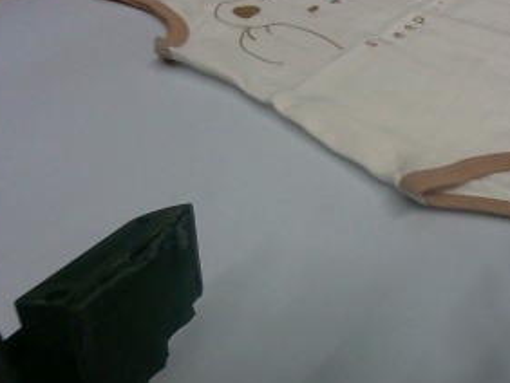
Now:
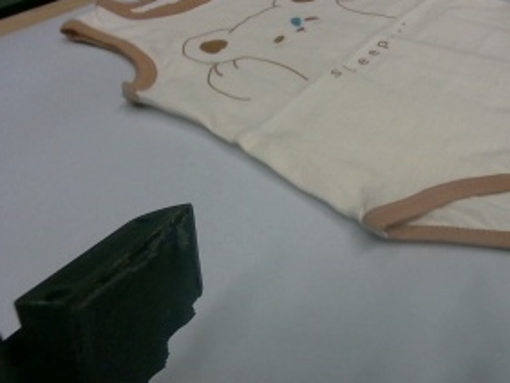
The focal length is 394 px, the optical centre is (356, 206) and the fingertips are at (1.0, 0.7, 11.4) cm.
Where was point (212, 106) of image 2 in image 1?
[245, 67]
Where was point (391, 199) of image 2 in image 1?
[428, 167]
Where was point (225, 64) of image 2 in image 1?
[258, 28]
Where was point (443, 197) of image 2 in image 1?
[481, 169]
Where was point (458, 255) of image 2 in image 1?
[496, 226]
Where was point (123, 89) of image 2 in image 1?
[155, 45]
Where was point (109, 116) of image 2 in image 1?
[139, 71]
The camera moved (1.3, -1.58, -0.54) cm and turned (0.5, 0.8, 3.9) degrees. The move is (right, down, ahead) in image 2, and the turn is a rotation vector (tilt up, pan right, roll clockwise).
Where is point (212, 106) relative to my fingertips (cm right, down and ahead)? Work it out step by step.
Same point in image 1: (245, 67)
Lens distortion: small
Without the rotation = (245, 67) rotated by (-0.5, -0.8, -3.9) degrees = (230, 78)
Shift in y = 78 − 106 = -28 px
Pixels from centre = 78 − 206 = -128 px
Depth = (focal length × move down − pixels from centre × move ahead) / shift = (394 × (-1.58) − (-128) × (-0.54)) / (-28) = (-622.52 − 69.12) / (-28) = -691.64 / (-28) = 24.7 cm
Right of the camera = (x − centre x) × depth / focal length = (212 − 356) × 24.7 / 394 = -9.0 cm
Down from the camera = (y − centre y) × depth / focal length = (106 − 206) × 24.7 / 394 = -6.3 cm
Offset = (right, down, depth) − fingertips = (-9.0, -6.3, 24.7) − (1.0, 0.7, 11.4) = (-10.0, -7.0, 13.3) cm
Between the fingers? no
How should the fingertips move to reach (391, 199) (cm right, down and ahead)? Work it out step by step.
Same point in image 1: (428, 167)
Lens distortion: small
Without the rotation = (428, 167) rotated by (-0.5, -0.8, -3.9) degrees = (420, 166)
Shift in y = 166 − 199 = -33 px
Pixels from centre = 166 − 206 = -40 px
Depth = (focal length × move down − pixels from centre × move ahead) / shift = (394 × (-1.58) − (-40) × (-0.54)) / (-33) = (-622.52 − 21.6) / (-33) = -644.12 / (-33) = 19.5 cm
Right of the camera = (x − centre x) × depth / focal length = (391 − 356) × 19.5 / 394 = 1.7 cm
Down from the camera = (y − centre y) × depth / focal length = (199 − 206) × 19.5 / 394 = -0.3 cm
Offset = (right, down, depth) − fingertips = (1.7, -0.3, 19.5) − (1.0, 0.7, 11.4) = (0.7, -1.0, 8.1) cm
Between the fingers? no
